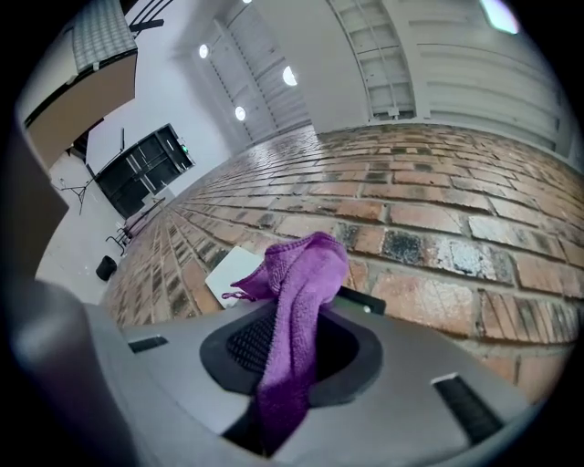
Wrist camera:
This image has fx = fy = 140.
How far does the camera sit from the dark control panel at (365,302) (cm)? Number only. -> 10.8
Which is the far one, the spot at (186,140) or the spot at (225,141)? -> spot at (225,141)
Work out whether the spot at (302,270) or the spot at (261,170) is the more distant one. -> spot at (261,170)
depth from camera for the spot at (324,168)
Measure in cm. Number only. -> 38.8
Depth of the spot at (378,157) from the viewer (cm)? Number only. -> 32.2
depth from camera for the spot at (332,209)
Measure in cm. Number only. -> 23.7
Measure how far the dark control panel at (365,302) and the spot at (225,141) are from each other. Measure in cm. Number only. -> 618.7
